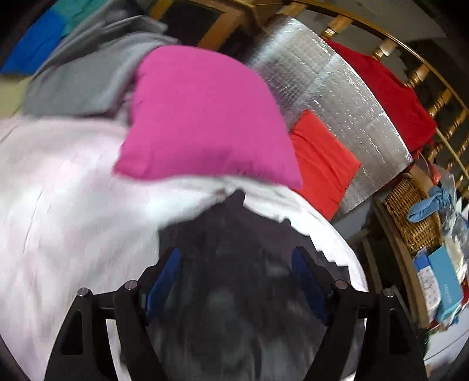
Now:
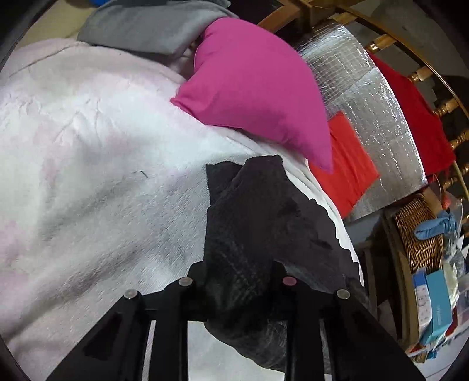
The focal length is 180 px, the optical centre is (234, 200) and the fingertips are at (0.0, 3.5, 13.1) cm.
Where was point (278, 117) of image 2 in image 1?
[226, 153]
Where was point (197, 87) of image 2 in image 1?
[132, 149]
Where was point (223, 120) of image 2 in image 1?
[169, 172]
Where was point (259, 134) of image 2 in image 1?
[212, 173]
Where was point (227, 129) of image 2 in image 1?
[177, 177]
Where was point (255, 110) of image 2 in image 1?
[198, 155]
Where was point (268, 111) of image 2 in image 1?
[213, 151]
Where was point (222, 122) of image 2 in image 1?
[169, 174]
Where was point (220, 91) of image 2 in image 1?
[154, 149]
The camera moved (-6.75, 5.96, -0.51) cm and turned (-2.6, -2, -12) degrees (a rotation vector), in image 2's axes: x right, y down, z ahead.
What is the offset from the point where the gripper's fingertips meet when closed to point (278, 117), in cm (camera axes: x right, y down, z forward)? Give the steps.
Same point in image 1: (226, 153)
Lens distortion: too large to triangulate
Depth ~ 29.6 cm
Right of the camera ~ 8.1 cm
Down from the camera ~ -15.2 cm
From the fingertips = (right, down, depth) - fingertips = (8.1, -15.2, 29.6) - (0.0, 3.5, 13.1) = (8.1, -18.7, 16.5) cm
Between the fingers? no
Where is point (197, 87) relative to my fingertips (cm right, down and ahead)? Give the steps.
Same point in image 1: (132, 149)
Lens distortion: too large to triangulate
Depth ~ 25.0 cm
Right of the camera ~ -6.2 cm
Down from the camera ~ -18.8 cm
From the fingertips = (right, down, depth) - fingertips = (-6.2, -18.8, 25.0) - (0.0, 3.5, 13.1) = (-6.2, -22.3, 11.9) cm
Between the fingers? no
